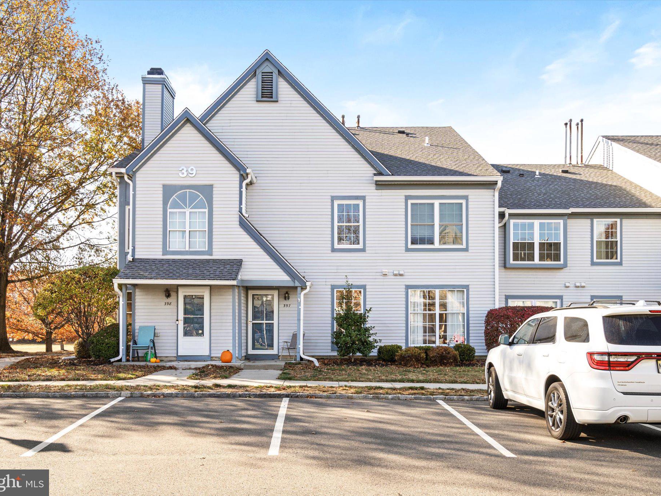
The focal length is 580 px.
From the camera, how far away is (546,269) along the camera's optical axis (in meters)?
20.6

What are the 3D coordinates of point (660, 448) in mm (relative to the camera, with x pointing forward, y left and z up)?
(7638, -4366, -2647)

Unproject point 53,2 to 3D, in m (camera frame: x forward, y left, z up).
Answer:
(23.88, 11.27, 9.98)

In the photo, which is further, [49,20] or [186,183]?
[49,20]

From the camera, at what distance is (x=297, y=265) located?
19725 millimetres

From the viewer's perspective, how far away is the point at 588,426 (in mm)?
9058

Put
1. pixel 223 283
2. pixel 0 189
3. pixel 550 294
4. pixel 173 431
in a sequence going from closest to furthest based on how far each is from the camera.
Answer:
pixel 173 431
pixel 223 283
pixel 550 294
pixel 0 189

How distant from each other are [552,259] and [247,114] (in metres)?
11.8

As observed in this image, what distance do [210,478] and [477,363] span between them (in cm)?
1361

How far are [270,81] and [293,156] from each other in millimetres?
2699

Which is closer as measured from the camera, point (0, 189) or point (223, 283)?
point (223, 283)

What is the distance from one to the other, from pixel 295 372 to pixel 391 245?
6420mm

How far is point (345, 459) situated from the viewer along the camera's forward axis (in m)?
7.09

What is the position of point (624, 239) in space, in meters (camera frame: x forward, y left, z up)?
(20.89, -10.63, 0.30)

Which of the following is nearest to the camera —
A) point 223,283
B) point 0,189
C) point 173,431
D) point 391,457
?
point 391,457

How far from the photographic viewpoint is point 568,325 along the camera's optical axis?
26.5 ft

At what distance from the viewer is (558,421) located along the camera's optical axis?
7.92 meters

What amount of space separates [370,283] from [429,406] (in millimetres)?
9051

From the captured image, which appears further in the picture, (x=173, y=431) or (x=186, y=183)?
(x=186, y=183)

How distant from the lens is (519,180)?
2342cm

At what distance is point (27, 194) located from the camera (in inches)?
1010

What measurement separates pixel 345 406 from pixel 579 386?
15.2 ft

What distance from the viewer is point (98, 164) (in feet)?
89.2
